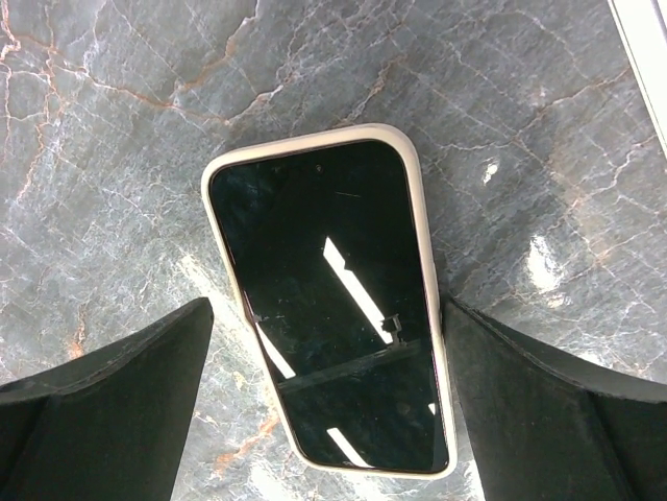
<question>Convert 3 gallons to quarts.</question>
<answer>12 quarts</answer>
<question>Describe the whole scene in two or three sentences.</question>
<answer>A phone with a dark, glossy screen and a pale frame lies on a grey, marble-like surface with brownish veins. Two dark gripper fingers reach in from the lower left and lower right, on either side of it. Part of a light-edged object shows in the upper right corner.</answer>
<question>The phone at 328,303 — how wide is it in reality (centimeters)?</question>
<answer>7.6</answer>
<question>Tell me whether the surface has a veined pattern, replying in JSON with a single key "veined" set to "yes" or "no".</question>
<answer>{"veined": "yes"}</answer>
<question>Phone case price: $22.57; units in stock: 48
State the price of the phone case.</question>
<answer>$22.57</answer>
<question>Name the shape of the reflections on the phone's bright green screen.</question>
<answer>The screen is black, not green; the reflections are mostly elongated streaks.</answer>
